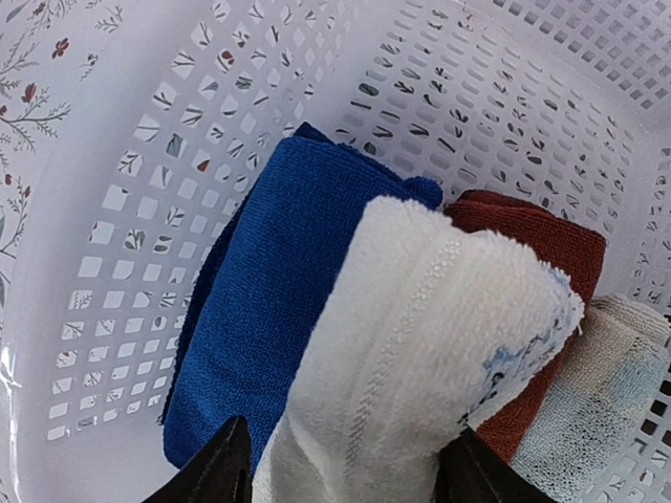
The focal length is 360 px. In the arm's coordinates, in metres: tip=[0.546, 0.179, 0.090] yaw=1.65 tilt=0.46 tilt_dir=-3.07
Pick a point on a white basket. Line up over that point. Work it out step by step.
White basket: pixel (529, 100)
Going straight down, the gripper lands at: (341, 431)
Error right in the picture ≈ 0.109 m
Error up in the picture ≈ 0.135 m
Picture right, in the arm's axes = (cos(yaw), sin(yaw)) = (cos(1.65), sin(1.65)) = (-0.079, 0.997)
Picture up, in the arm's axes = (-sin(yaw), cos(yaw)) = (-0.997, -0.079)
Move = error right * picture right + error up * picture up = 0.109 * (-0.079, 0.997) + 0.135 * (-0.997, -0.079) = (-0.143, 0.098) m
New position = tip + move = (0.546, 0.179) + (-0.143, 0.098) = (0.403, 0.277) m
Length of the move = sqrt((-0.143)^2 + 0.098^2) = 0.173 m
Lined up already (within 0.02 m)? 0.173 >= 0.02, so no
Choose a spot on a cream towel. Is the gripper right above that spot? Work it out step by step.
Cream towel: pixel (441, 320)
Going straight down, the gripper lands at: (341, 431)
Error right in the picture ≈ 0.020 m
Error up in the picture ≈ 0.037 m
Picture right, in the arm's axes = (cos(yaw), sin(yaw)) = (cos(1.65), sin(1.65)) = (-0.079, 0.997)
Picture up, in the arm's axes = (-sin(yaw), cos(yaw)) = (-0.997, -0.079)
Move = error right * picture right + error up * picture up = 0.020 * (-0.079, 0.997) + 0.037 * (-0.997, -0.079) = (-0.038, 0.017) m
New position = tip + move = (0.546, 0.179) + (-0.038, 0.017) = (0.508, 0.196) m
Length of the move = sqrt((-0.038)^2 + 0.017^2) = 0.042 m
Lined up (within 0.02 m)? 0.042 >= 0.02, so no
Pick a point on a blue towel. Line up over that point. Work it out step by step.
Blue towel: pixel (274, 264)
Going straight down, the gripper lands at: (341, 431)
Error right in the picture ≈ -0.021 m
Error up in the picture ≈ 0.048 m
Picture right, in the arm's axes = (cos(yaw), sin(yaw)) = (cos(1.65), sin(1.65)) = (-0.079, 0.997)
Picture up, in the arm's axes = (-sin(yaw), cos(yaw)) = (-0.997, -0.079)
Move = error right * picture right + error up * picture up = -0.021 * (-0.079, 0.997) + 0.048 * (-0.997, -0.079) = (-0.046, -0.025) m
New position = tip + move = (0.546, 0.179) + (-0.046, -0.025) = (0.500, 0.154) m
Length of the move = sqrt((-0.046)^2 + (-0.025)^2) = 0.052 m
Lined up already (within 0.02 m)? 0.052 >= 0.02, so no
